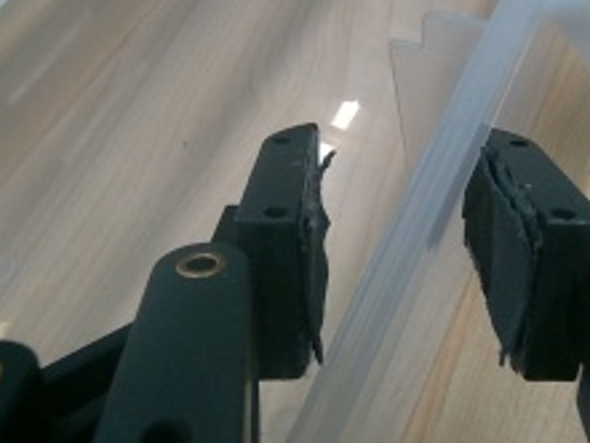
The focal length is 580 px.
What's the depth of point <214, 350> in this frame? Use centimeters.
6.3
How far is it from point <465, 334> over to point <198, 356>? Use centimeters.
12.0
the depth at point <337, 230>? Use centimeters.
19.2
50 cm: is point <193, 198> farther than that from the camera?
No
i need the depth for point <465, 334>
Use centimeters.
16.6
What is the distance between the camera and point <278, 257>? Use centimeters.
8.2
